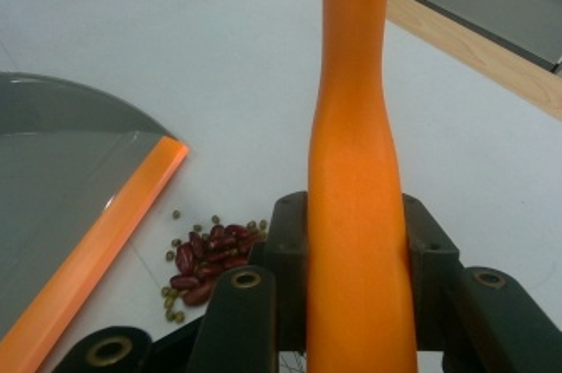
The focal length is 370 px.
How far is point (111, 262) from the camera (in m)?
0.19
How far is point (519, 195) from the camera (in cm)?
23.8
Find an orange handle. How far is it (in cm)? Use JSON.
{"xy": [360, 348], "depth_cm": 6.9}
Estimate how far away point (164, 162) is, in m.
0.22
